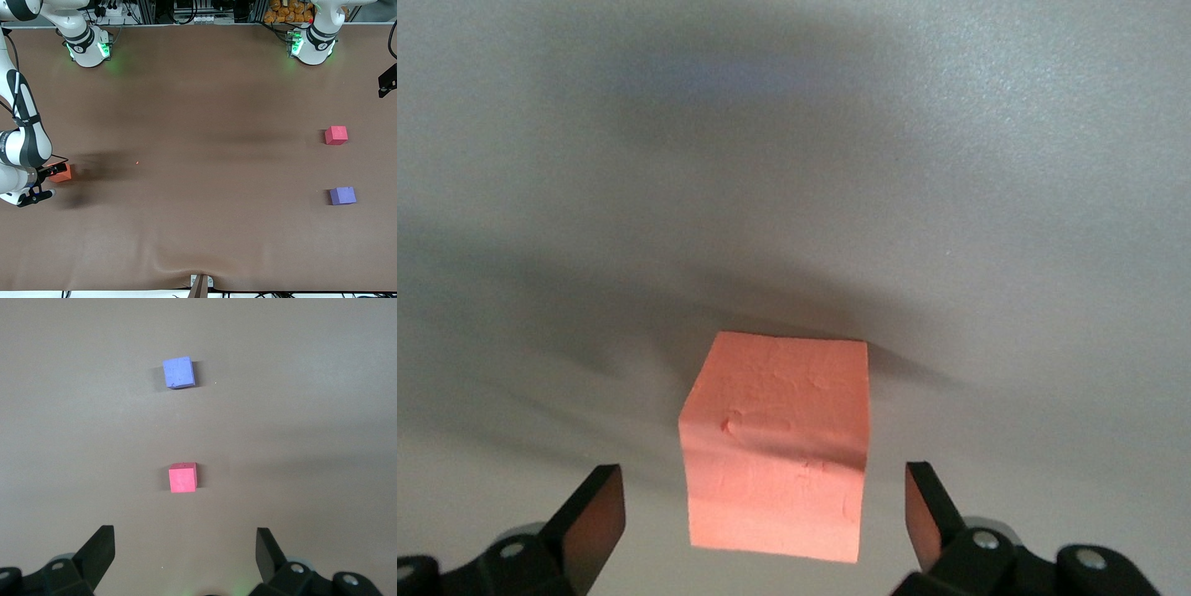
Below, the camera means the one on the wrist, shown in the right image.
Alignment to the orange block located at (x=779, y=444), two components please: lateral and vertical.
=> right by 0.5 cm and up by 1.8 cm
